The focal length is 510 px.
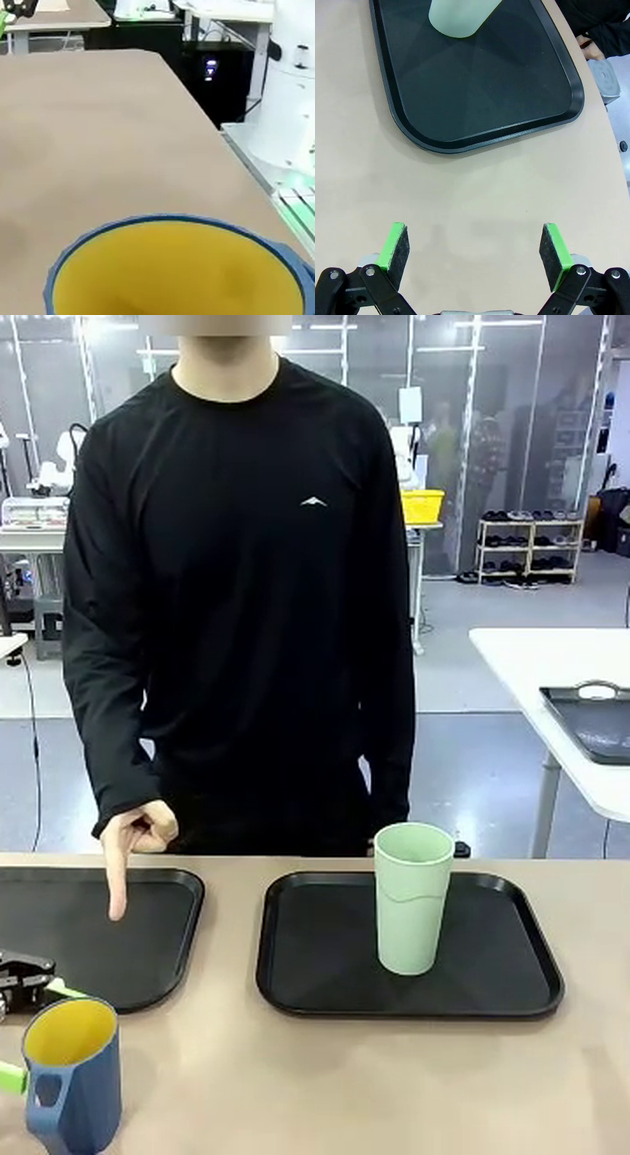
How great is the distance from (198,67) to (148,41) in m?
1.050

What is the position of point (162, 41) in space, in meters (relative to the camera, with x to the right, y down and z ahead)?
(0.019, -0.402, 1.745)

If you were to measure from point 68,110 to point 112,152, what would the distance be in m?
0.119

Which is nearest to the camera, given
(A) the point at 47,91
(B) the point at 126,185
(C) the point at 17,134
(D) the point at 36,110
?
(B) the point at 126,185

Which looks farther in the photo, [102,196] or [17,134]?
[17,134]

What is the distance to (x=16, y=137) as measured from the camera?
519 mm

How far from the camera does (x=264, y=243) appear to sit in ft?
0.540

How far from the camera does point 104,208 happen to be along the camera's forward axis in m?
0.403

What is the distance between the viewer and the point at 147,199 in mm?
419

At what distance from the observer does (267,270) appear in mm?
163

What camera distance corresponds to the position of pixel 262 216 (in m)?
0.404

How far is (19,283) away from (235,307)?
0.185m

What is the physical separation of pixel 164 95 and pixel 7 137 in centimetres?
22.2

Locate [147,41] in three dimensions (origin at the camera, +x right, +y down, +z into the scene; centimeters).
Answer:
(-3.4, -40.0, 173.6)

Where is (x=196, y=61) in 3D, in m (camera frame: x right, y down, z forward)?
(0.212, -0.523, 2.741)

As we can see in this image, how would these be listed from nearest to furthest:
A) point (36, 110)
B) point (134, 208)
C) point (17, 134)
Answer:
point (134, 208) < point (17, 134) < point (36, 110)

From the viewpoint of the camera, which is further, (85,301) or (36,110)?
(36,110)

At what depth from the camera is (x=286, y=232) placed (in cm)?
38.6

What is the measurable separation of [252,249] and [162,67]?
0.627m

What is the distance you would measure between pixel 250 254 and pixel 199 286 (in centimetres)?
2.4

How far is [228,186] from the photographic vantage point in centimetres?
44.6

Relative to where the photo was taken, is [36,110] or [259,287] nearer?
[259,287]

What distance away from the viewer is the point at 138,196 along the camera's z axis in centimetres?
42.1
